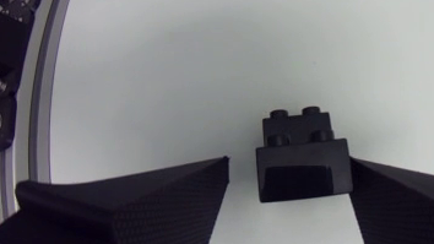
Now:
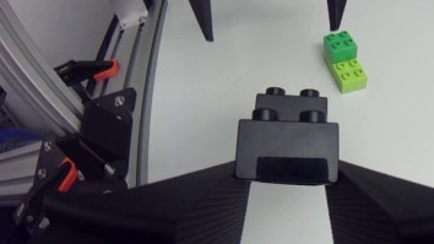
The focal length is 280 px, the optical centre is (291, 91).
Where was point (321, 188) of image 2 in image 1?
[266, 96]
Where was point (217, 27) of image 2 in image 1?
out of view
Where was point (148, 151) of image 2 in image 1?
[57, 58]
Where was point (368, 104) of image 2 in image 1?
out of view
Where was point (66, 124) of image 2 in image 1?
out of view
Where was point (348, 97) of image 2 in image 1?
out of view
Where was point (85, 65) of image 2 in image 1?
out of view
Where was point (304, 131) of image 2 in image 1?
moved
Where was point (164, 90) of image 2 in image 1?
out of view
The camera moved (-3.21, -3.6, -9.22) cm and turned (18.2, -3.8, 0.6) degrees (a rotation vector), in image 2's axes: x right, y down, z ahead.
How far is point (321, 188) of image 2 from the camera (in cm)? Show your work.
Same point in image 1: (266, 96)
Lens distortion: too large to triangulate
Depth by eye ≈ 25.0 cm
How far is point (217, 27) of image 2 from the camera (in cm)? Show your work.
Same point in image 1: out of view, so can't triangulate
Depth by eye ≈ 42.9 cm
